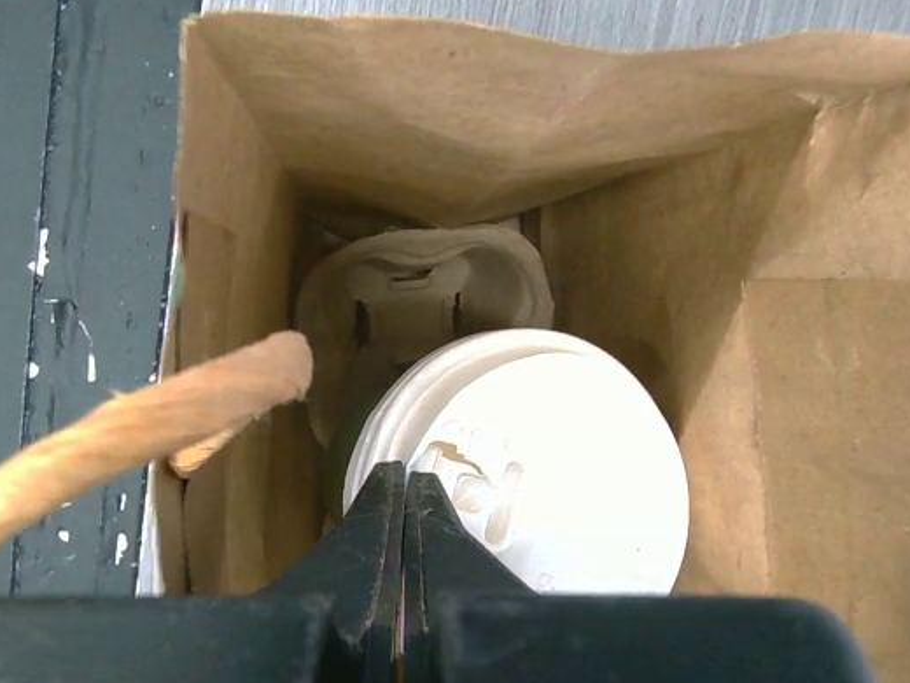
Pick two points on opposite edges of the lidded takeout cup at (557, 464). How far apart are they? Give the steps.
True size: about 7.9 cm
Edges: (388, 390), (688, 521)
Apparent size = sqrt((688 - 388)^2 + (521 - 390)^2) = 327 px
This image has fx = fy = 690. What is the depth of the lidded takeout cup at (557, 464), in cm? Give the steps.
Depth = focal length * true size / apparent size = 690 * 7.9 / 327 = 16.7 cm
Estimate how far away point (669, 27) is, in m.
0.353
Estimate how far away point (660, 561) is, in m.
0.164
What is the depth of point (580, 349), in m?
0.157
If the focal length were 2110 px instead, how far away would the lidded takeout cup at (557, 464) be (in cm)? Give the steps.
Depth = focal length * true size / apparent size = 2110 * 7.9 / 327 = 51.0 cm
